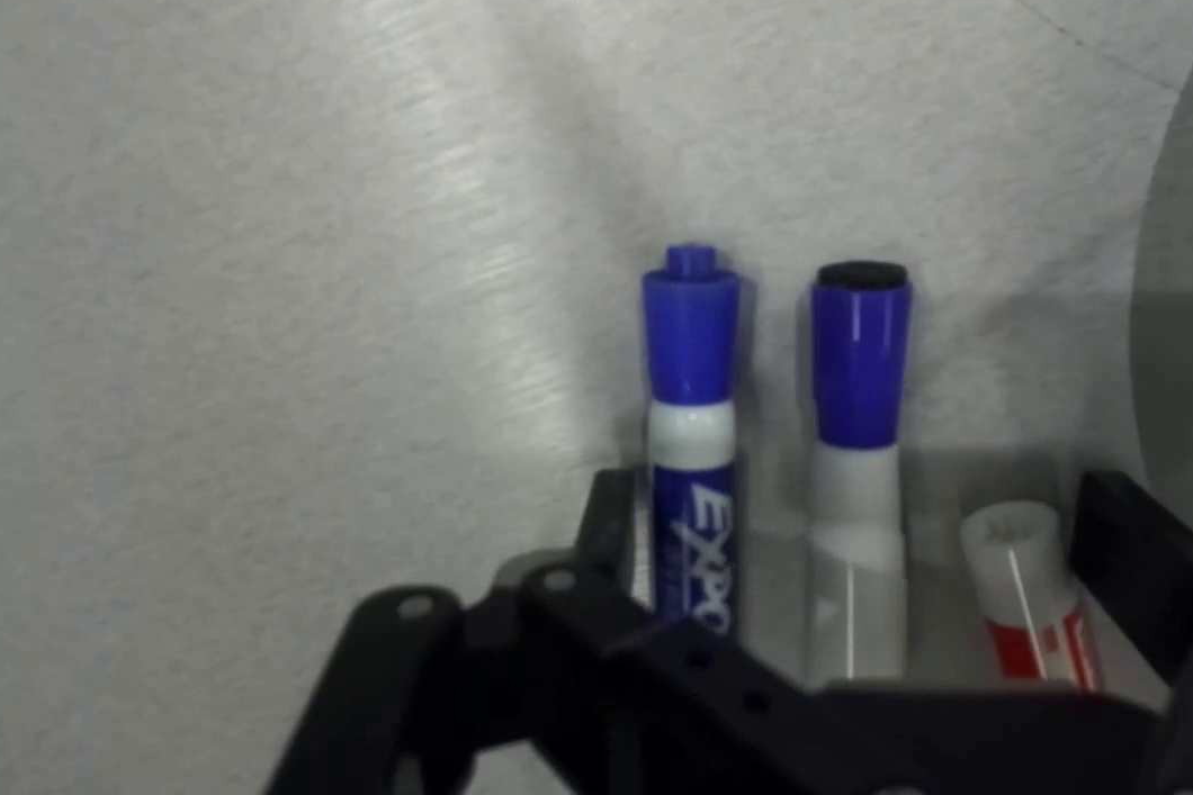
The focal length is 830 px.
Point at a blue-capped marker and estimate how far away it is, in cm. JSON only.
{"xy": [860, 368], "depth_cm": 14.8}
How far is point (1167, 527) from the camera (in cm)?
13.2
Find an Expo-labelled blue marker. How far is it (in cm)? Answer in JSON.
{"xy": [691, 346], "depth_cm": 14.8}
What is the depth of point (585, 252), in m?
0.161
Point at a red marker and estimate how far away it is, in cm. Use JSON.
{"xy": [1032, 605], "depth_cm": 15.2}
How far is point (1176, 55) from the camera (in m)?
0.144
